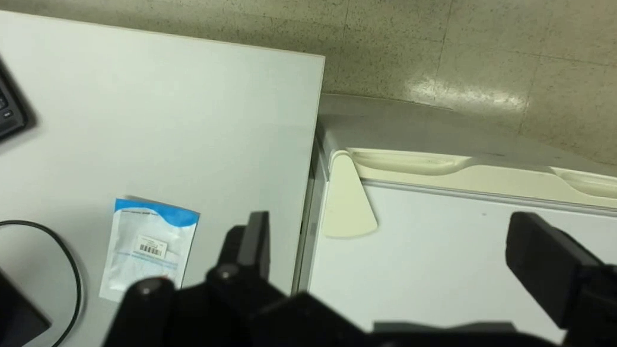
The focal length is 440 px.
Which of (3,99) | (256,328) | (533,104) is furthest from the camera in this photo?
(533,104)

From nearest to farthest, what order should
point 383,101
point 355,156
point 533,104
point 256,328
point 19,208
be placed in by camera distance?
point 256,328
point 355,156
point 19,208
point 383,101
point 533,104

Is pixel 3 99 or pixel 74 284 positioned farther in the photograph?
pixel 74 284

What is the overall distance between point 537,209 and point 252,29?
1.106 meters

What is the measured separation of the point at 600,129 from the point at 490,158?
3.644ft

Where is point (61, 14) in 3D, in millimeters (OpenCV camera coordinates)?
(-809, -522, 1437)

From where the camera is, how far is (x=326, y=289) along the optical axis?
616 millimetres

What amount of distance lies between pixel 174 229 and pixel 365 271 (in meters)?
0.365

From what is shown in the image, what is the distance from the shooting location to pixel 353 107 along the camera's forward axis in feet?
3.569

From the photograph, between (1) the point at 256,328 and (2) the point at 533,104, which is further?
(2) the point at 533,104

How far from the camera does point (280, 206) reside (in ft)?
2.544

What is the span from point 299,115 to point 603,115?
120.3 cm

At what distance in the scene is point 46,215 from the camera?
780mm

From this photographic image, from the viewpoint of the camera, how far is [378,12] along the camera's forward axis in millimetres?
1389

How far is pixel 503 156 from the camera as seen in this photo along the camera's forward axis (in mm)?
644

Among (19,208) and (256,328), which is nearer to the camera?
(256,328)

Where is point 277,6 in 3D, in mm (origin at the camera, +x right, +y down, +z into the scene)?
(-97, -534, 1400)

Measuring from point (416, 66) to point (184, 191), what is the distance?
3.104ft

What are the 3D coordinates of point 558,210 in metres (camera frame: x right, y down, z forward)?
(0.326, 0.049, 0.568)

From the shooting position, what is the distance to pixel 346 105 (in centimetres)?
110.5

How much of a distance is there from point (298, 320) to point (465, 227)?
539 mm

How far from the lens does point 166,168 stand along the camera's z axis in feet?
2.486

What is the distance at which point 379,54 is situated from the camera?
4.653 feet
